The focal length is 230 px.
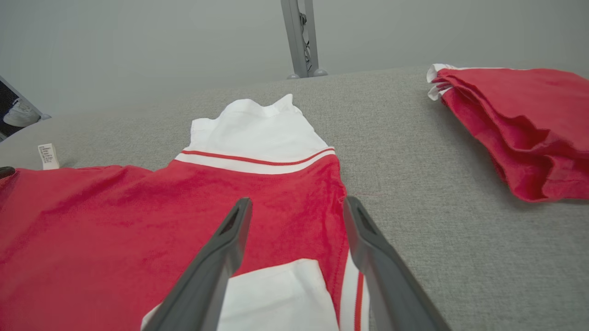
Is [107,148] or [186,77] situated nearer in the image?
[107,148]

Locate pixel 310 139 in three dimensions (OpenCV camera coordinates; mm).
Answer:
(16, -24, 214)

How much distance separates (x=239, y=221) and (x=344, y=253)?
3.33 inches

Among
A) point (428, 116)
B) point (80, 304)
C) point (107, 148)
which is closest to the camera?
point (80, 304)

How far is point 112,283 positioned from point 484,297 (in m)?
0.244

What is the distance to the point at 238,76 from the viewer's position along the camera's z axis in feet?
2.016

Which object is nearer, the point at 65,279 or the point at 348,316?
the point at 348,316

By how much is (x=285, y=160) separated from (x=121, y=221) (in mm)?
155

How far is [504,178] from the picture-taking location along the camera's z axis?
15.9 cm

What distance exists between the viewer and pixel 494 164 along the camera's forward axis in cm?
16.8

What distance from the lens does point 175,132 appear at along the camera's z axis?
28.7cm

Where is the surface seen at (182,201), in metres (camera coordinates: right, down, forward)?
(-0.097, 0.031, 0.196)

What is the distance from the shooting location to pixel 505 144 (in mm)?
149

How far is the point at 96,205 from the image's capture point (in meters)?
0.208

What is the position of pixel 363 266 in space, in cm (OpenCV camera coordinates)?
(2.4, 3.5, 7.8)

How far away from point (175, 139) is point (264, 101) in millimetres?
122

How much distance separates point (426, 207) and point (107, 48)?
2.621 feet

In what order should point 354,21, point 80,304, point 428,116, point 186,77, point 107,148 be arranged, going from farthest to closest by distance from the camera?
point 186,77, point 354,21, point 107,148, point 428,116, point 80,304

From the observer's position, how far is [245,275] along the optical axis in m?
0.143

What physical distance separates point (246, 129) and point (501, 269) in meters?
0.225

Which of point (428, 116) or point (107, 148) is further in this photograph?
point (107, 148)

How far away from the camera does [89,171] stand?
0.243m

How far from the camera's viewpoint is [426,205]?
162mm
